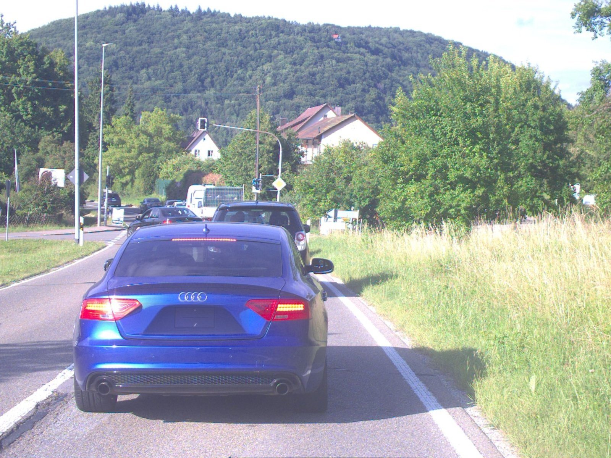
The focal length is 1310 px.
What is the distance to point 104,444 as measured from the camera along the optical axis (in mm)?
8455

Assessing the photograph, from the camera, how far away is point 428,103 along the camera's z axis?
42.6m

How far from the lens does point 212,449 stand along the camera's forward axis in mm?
8285

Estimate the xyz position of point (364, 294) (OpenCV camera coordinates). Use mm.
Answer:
(1025, 1147, 22908)

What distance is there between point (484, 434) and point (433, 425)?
1.60 ft

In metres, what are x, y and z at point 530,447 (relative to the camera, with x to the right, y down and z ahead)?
(1.41, 1.36, 8.17)

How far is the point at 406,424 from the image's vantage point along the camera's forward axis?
9.30 metres

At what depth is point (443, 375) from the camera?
11960 mm

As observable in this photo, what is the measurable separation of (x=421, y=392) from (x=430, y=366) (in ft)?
6.09

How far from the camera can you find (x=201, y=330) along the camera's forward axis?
8732 millimetres

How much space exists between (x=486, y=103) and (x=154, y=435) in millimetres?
34292

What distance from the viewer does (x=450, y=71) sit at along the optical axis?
142 ft

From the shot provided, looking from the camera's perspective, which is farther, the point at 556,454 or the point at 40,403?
the point at 40,403

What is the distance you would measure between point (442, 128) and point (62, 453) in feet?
116

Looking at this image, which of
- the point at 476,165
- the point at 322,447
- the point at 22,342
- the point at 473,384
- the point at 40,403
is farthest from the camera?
the point at 476,165

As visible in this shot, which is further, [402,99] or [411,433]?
[402,99]

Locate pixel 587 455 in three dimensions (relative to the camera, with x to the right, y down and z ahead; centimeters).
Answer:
(163, 130, 755)

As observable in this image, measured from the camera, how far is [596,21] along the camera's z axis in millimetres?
37305

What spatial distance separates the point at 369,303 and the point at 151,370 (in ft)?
40.1

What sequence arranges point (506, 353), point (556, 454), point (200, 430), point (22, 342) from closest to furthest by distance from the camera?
point (556, 454) < point (200, 430) < point (506, 353) < point (22, 342)

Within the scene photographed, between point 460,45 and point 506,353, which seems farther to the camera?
point 460,45

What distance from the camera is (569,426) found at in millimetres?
8393

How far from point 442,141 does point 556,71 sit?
49.3 ft
